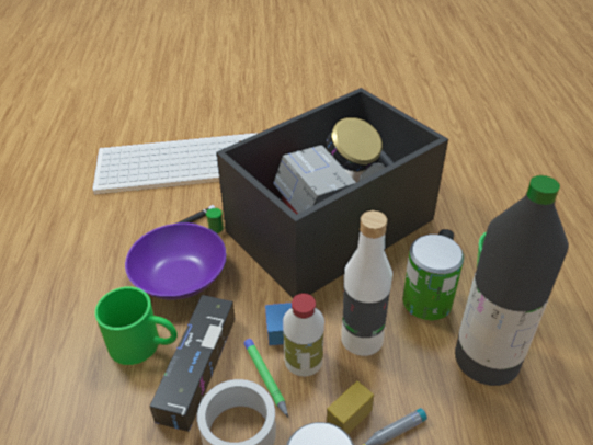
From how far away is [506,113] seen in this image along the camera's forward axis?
130.9 cm

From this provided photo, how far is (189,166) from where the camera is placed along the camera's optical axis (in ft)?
3.825

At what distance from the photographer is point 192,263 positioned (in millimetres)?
993

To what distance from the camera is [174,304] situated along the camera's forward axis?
93.6 cm

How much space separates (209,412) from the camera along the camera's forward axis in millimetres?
773

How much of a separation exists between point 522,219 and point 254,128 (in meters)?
0.722

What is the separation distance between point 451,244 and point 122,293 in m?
0.467

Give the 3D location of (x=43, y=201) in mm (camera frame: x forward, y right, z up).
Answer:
(1117, -467, 39)

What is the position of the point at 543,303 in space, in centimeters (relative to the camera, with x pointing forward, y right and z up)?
(72.6, 28.6, -9.3)

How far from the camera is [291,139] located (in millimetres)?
1015

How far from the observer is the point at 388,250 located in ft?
3.333

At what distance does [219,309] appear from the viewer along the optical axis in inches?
34.40

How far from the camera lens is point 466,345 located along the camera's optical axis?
0.815 m

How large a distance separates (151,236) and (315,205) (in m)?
0.303

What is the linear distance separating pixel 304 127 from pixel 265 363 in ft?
1.289

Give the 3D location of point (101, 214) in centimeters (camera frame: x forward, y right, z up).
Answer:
(108.9, -35.0, 1.5)
